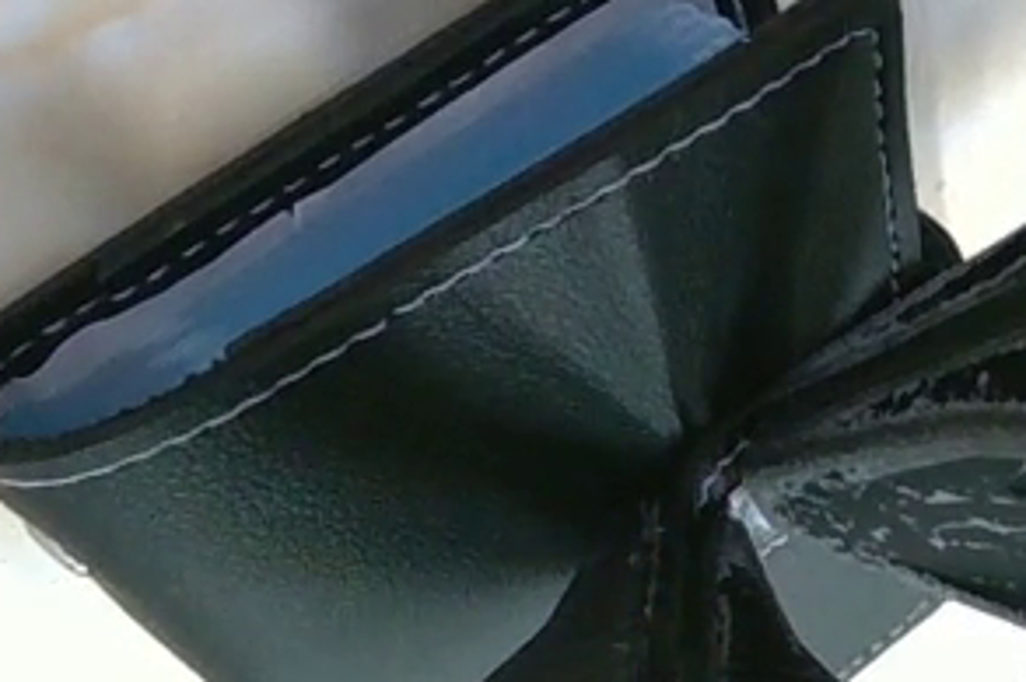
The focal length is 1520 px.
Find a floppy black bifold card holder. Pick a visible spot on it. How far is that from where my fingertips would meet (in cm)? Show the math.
Where the fingertips would meet: pixel (673, 554), depth: about 14.9 cm
Floppy black bifold card holder: pixel (334, 459), depth: about 11.9 cm
Ahead = object depth - fingertip depth = 11.9 - 14.9 = -3.0 cm
Right of the fingertips: about -2.7 cm
Down from the fingertips: about -1.1 cm
Distance = sqrt(ahead^2 + right^2 + down^2) = sqrt((-3.0)^2 + (-2.7)^2 + (-1.1)^2) = 4.2 cm
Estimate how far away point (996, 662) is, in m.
0.268
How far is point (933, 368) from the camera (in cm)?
11.5
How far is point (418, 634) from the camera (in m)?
0.140
